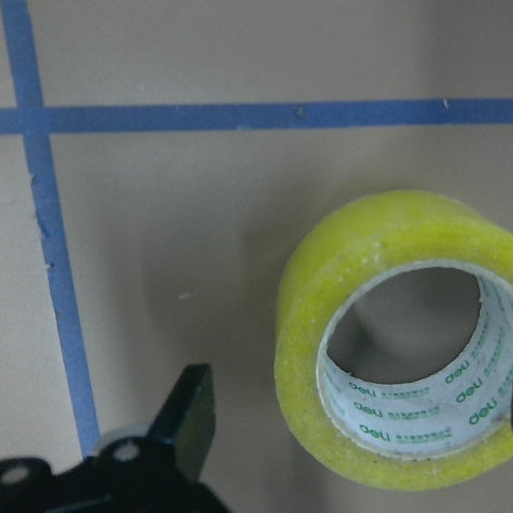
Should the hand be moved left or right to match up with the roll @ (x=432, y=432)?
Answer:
Right.
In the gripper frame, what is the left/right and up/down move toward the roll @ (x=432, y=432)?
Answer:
It's 3.1cm to the right and 4.4cm down in the gripper's frame.
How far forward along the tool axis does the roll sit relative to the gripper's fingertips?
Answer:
4.0cm from the fingertips.
